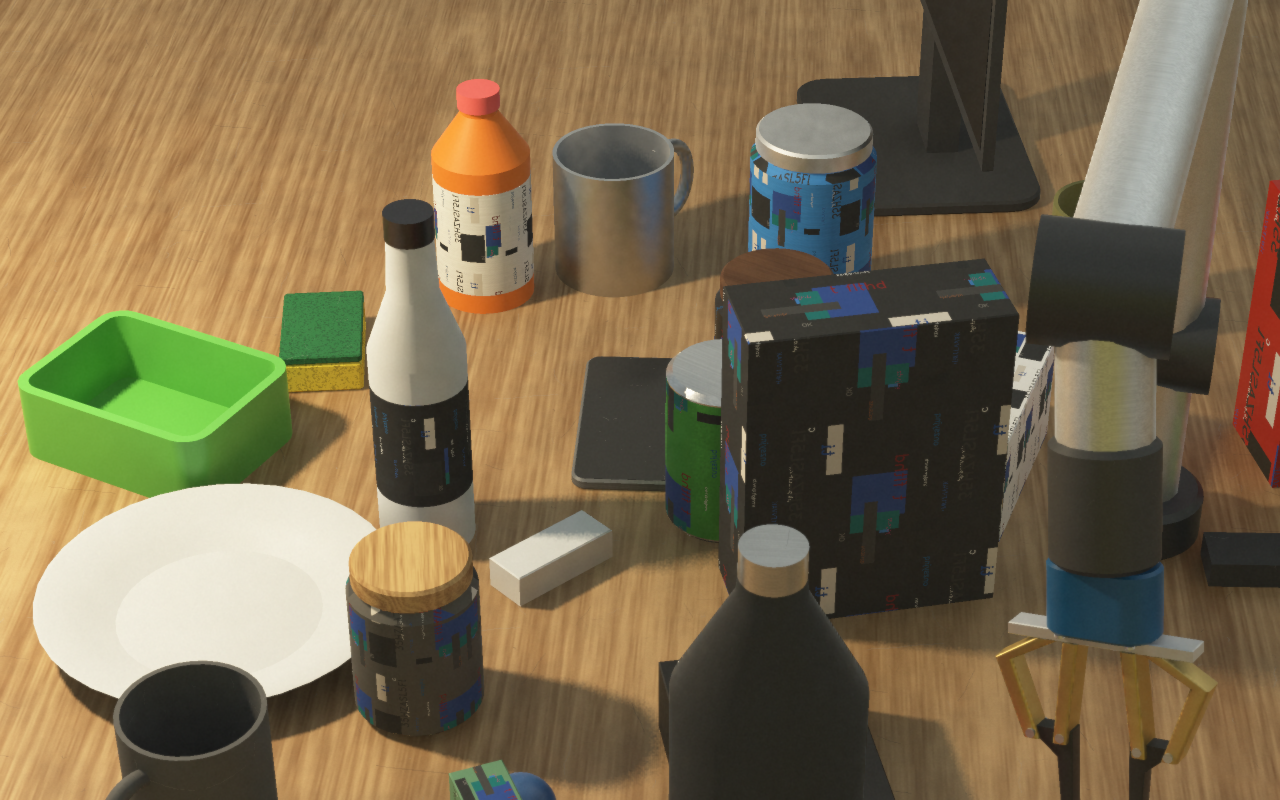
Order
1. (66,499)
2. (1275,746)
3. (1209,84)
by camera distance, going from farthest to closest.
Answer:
(66,499), (1275,746), (1209,84)

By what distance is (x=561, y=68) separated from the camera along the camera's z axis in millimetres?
2133

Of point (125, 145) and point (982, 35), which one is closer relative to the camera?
point (982, 35)

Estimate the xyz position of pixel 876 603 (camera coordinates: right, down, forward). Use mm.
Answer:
(142, 123, 1512)

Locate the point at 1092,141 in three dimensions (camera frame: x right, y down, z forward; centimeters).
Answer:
(36.4, -20.8, 202.0)

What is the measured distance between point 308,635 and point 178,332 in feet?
0.949

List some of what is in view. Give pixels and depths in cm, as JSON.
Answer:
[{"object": "plate", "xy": [204, 587], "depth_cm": 153.4}, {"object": "monitor", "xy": [933, 124], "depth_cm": 197.0}]

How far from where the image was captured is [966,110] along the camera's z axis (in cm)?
174.9

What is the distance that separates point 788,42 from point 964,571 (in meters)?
0.783

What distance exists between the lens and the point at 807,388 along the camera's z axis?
1.415 metres

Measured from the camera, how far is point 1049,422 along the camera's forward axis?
168.7 centimetres

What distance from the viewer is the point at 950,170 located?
196.0cm

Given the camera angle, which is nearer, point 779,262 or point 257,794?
point 257,794

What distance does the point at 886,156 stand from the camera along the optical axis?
1.979 m

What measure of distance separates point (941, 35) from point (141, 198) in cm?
62.7

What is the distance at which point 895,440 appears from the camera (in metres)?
1.447

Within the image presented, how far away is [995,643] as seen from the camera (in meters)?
1.493

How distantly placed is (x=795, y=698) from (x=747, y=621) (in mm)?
39
